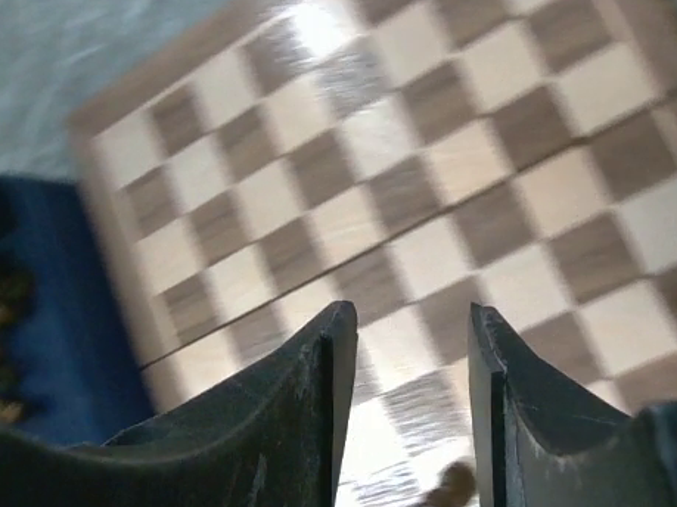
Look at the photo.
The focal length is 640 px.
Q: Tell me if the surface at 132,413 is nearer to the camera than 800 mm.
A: yes
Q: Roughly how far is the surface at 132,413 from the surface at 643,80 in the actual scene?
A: roughly 274 mm
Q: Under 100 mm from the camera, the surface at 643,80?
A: no
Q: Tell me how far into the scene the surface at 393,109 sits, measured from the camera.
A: roughly 279 mm
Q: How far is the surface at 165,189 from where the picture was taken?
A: roughly 335 mm
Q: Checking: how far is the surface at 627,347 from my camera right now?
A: roughly 234 mm
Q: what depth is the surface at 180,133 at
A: roughly 331 mm
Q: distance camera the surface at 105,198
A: roughly 352 mm
